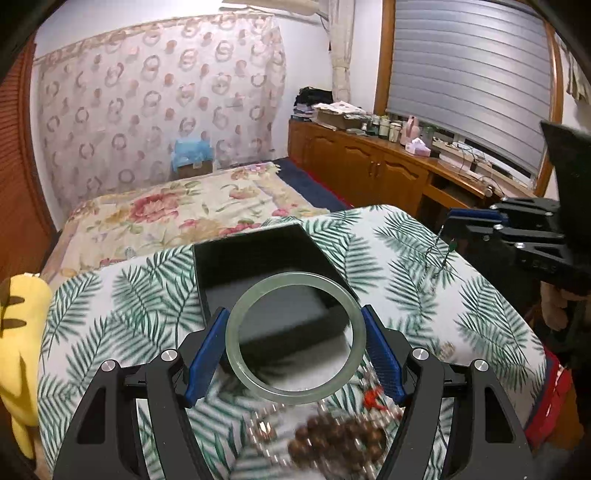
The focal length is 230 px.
### Point x=340, y=206 further away than point x=320, y=442? Return a boolean.
True

### What's the range from the camera to point x=194, y=140? Round it.
~66 inches.

### What's farther from the viewpoint: point x=211, y=339 or point x=136, y=230?
Point x=136, y=230.

### Point x=440, y=216: less than 30 inches from camera? Return a boolean.
False

### Give an estimate of the distance between point x=340, y=206 and point x=320, y=442. Round it.
~39 inches.

### How far away from the viewer does point x=180, y=89 sit? Round it.
~53 inches.

